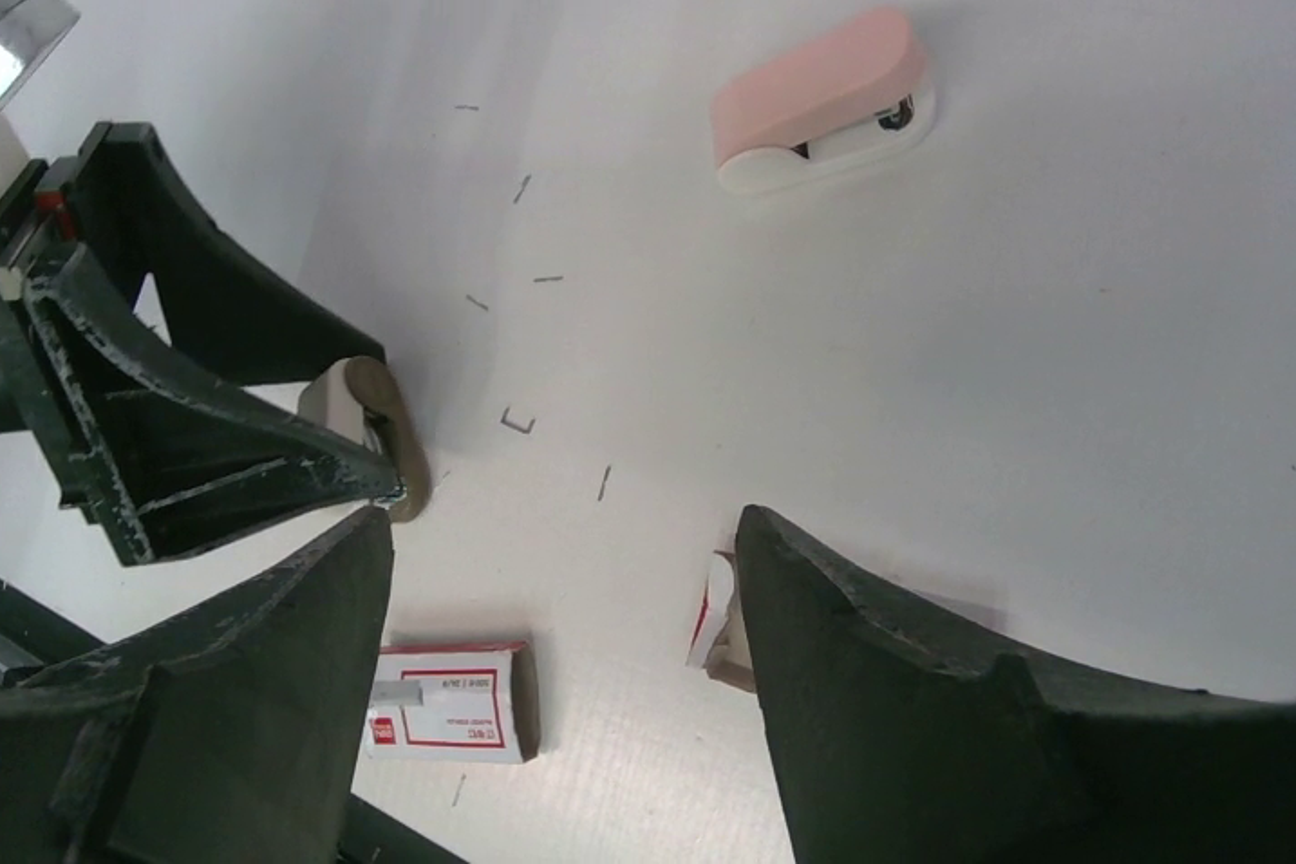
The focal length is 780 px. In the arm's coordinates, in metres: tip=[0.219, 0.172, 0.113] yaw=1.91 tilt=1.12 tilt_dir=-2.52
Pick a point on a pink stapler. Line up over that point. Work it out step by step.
Pink stapler: pixel (828, 109)
Where the gripper would land: (735, 531)
Offset right in the picture ≈ 0.040 m
Offset up in the picture ≈ 0.116 m
Picture right, in the arm's axes = (cos(yaw), sin(yaw)) = (cos(1.91), sin(1.91)) = (-0.333, 0.943)
Picture up, in the arm's axes = (-sin(yaw), cos(yaw)) = (-0.943, -0.333)
Move = offset right * picture right + offset up * picture up = 0.040 * (-0.333, 0.943) + 0.116 * (-0.943, -0.333) = (-0.123, -0.001) m
Target = tip + move = (0.219, 0.172) + (-0.123, -0.001) = (0.096, 0.171) m
Distance to move = sqrt((-0.123)^2 + (-0.001)^2) = 0.123 m
Lined up before moving (within 0.02 m)? 0.123 >= 0.02, so no
